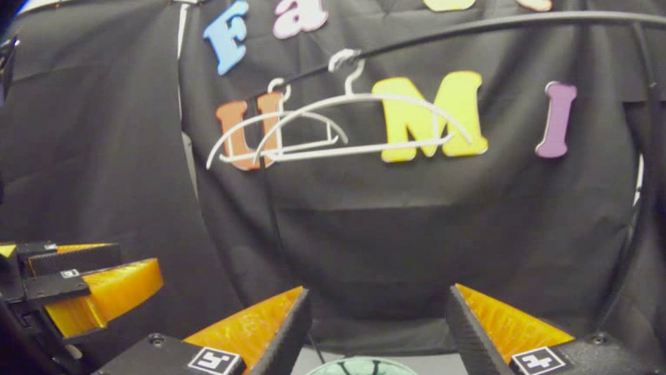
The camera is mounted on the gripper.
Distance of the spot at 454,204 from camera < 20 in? No.
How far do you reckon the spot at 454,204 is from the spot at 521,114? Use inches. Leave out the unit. 16
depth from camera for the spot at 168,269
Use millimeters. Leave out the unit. 1043
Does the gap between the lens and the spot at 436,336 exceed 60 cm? Yes.
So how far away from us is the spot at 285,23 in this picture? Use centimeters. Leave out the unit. 83
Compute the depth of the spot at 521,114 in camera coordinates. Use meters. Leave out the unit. 0.71
